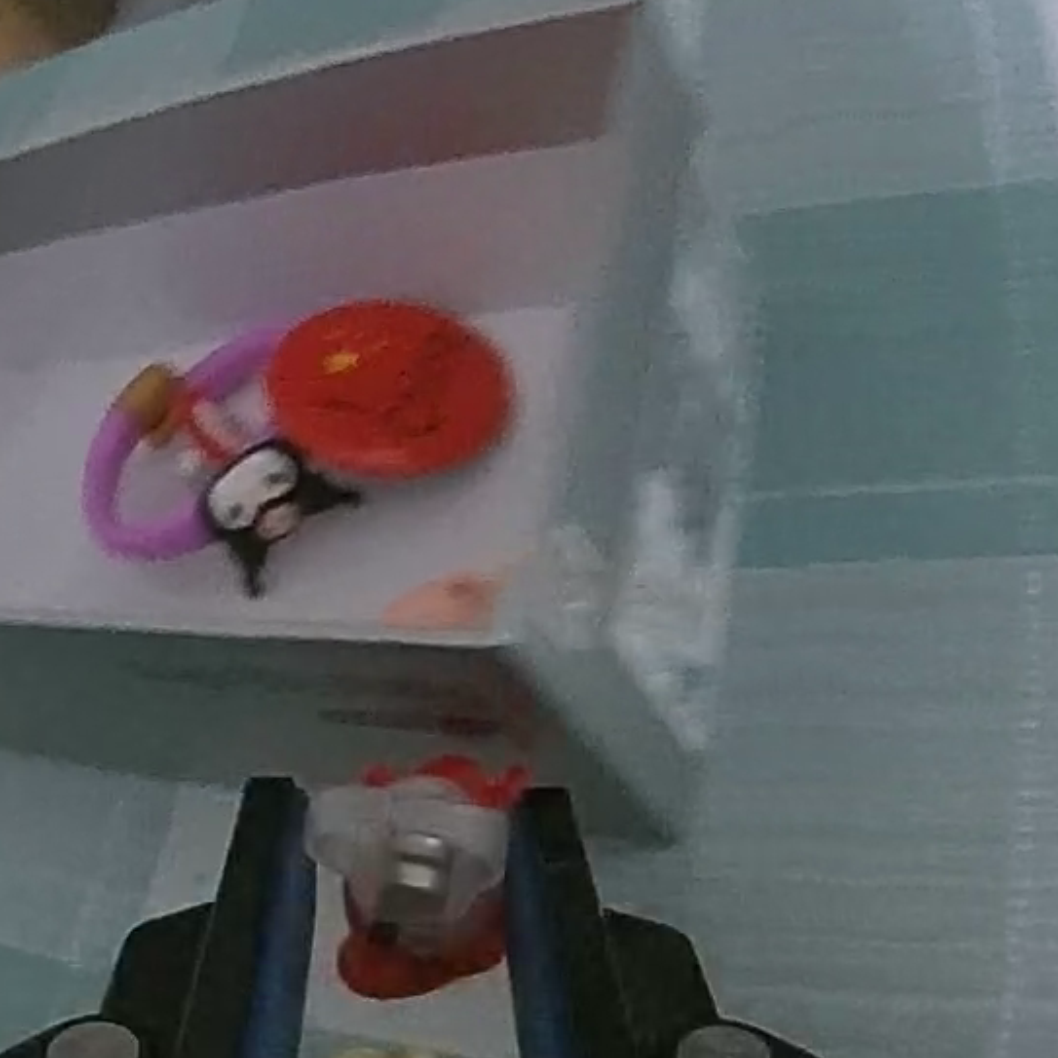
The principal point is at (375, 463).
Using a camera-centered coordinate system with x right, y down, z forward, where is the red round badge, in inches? [-0.2, -0.8, 7.8]
